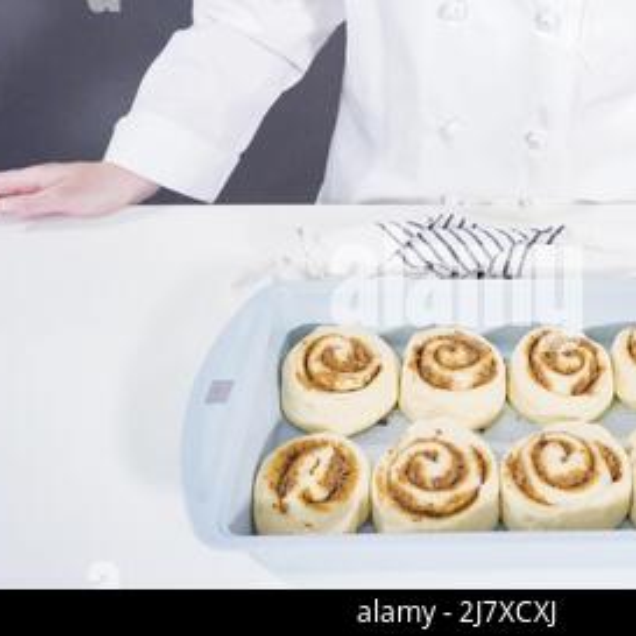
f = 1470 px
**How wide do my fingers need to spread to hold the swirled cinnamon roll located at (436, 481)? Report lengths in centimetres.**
Width-wise, the swirled cinnamon roll located at (436, 481) comes in at 7.5 cm.

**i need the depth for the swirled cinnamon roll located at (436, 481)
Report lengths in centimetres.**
Measured from the camera, the swirled cinnamon roll located at (436, 481) is 88.8 cm away.

